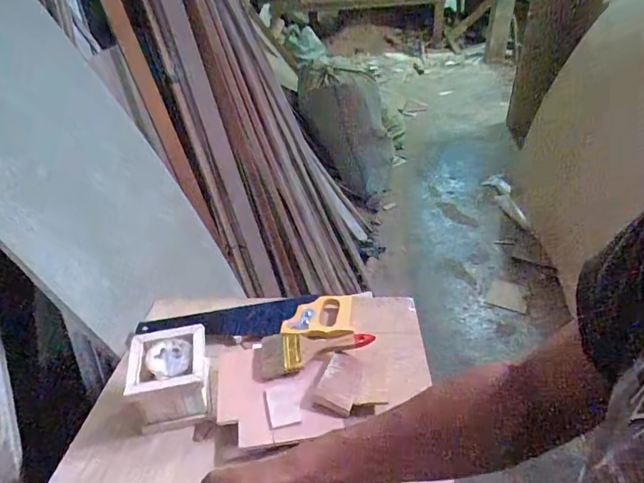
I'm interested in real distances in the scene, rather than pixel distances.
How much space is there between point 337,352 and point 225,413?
0.205 m

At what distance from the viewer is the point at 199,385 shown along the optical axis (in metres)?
0.644

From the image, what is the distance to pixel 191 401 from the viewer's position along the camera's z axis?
26.92 inches

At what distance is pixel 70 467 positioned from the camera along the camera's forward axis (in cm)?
63.5

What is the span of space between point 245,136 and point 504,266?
5.299 feet

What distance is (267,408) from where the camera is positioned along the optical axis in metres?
0.674

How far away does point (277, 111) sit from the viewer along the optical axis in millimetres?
1747

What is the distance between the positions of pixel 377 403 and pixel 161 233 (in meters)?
0.799

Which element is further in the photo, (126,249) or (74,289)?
(126,249)

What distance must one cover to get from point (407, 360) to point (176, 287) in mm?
779

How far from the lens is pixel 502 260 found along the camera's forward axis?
2.395 m

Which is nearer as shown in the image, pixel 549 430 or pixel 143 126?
pixel 549 430

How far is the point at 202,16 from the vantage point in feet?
4.338

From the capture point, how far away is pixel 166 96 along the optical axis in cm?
133.7

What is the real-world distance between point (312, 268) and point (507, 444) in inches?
53.93

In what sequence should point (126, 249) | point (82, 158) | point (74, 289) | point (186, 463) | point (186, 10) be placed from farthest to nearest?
point (186, 10), point (126, 249), point (82, 158), point (74, 289), point (186, 463)

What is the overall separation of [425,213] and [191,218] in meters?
1.963

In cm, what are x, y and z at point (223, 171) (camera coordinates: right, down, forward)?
(-33.6, -23.9, 148.0)

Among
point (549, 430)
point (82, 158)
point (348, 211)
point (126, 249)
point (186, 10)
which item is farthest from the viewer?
point (348, 211)

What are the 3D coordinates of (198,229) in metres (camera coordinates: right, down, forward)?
(-0.357, -0.034, 1.256)

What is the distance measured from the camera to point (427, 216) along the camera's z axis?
2.873 m

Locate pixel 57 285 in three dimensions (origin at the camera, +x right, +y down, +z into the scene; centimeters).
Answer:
(-44.6, 7.5, 73.5)

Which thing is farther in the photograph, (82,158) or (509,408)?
(82,158)
